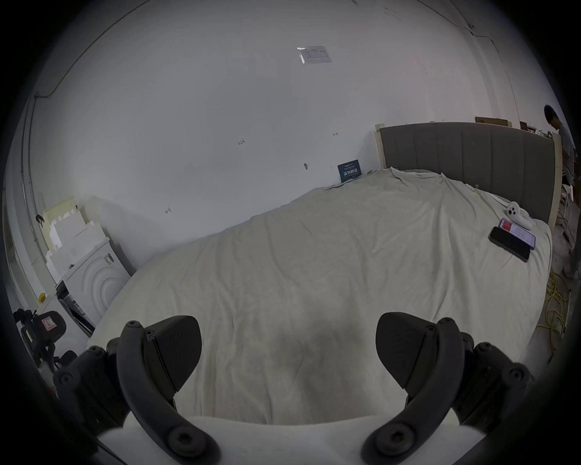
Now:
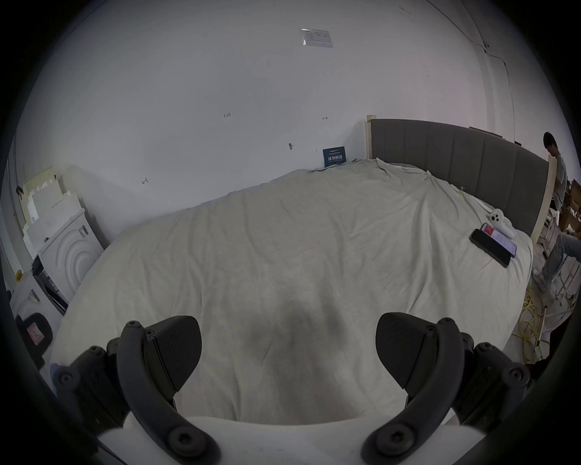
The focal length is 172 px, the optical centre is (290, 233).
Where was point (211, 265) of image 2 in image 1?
[240, 290]
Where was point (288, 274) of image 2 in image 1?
[315, 295]
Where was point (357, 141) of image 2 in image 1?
[369, 152]
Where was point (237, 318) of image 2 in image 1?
[268, 339]
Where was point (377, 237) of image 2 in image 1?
[398, 250]
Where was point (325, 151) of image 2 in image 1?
[340, 166]
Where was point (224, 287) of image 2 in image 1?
[255, 310]
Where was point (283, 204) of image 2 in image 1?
[305, 225]
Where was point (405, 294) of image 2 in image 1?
[428, 304]
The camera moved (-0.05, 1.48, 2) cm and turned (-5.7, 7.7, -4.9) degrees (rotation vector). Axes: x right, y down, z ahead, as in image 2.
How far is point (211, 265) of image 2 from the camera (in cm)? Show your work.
Match in image 1: (240, 290)
Lens distortion: too large to triangulate
Depth ≈ 42.5 cm
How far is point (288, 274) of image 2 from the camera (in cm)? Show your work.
Match in image 1: (315, 295)
Lens distortion: small
Without the rotation = (315, 295) rotated by (5.7, -7.7, 4.9) degrees = (287, 277)
Disparity in y = 277 − 274 = 3 px, too small to triangulate
Depth ≈ 36.7 cm
